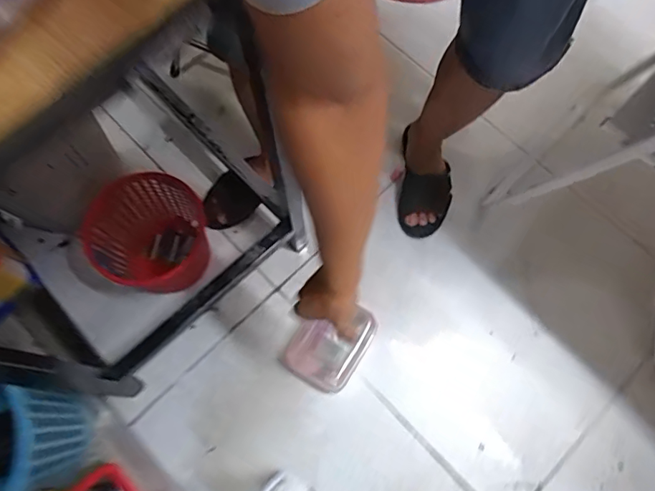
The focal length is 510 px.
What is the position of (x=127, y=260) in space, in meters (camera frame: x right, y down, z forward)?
(-0.398, 0.031, 1.022)

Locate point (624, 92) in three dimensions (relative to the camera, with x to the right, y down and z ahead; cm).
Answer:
(62.0, -31.9, 107.3)

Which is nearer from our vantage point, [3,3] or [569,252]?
[3,3]

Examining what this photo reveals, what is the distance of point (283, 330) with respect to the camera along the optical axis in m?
1.006

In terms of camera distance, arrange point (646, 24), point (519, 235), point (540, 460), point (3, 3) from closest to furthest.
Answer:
point (3, 3) < point (540, 460) < point (519, 235) < point (646, 24)

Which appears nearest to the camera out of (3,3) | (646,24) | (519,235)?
(3,3)

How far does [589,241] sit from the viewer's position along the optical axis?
1014 mm

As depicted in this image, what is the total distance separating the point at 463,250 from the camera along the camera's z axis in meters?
1.071

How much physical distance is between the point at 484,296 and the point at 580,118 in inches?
17.89

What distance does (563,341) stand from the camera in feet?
3.259

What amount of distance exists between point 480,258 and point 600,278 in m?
0.228

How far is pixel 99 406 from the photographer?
83.6 cm

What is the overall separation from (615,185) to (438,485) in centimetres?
66.5

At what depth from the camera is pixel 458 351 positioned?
1015mm

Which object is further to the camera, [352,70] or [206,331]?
[206,331]

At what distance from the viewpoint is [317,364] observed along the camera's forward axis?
936 millimetres

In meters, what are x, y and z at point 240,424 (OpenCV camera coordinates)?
(-0.159, 0.326, 0.938)

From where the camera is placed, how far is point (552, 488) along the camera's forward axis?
0.919m

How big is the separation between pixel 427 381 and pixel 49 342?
0.684 meters

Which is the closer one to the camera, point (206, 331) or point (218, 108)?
point (206, 331)

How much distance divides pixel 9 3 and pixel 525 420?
0.974 m

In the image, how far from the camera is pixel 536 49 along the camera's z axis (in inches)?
25.65

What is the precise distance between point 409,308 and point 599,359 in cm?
36.7
